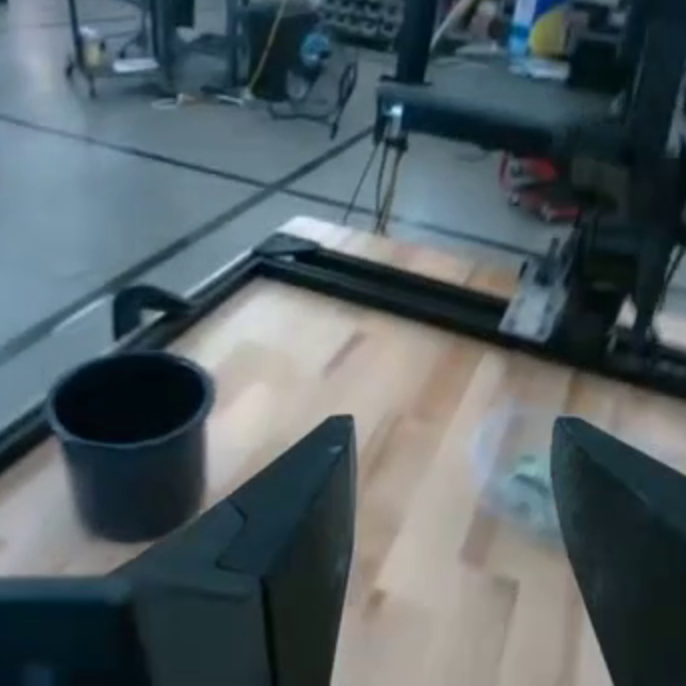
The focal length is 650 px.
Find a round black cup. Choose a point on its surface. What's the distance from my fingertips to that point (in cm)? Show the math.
Where the fingertips would meet: pixel (457, 445), depth ≈ 11.0 cm
Round black cup: pixel (127, 407), depth ≈ 45.9 cm
Forward = object depth − fingertip depth = 45.9 − 11.0 = 34.9 cm
Right of the fingertips ≈ -20.3 cm
Down from the fingertips ≈ 3.4 cm
Distance = √(forward² + right² + down²) = √(34.9² + (-20.3)² + 3.4²) = 40.5 cm
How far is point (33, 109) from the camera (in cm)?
380.8
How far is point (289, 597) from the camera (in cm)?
6.6
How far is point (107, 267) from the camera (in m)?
2.488
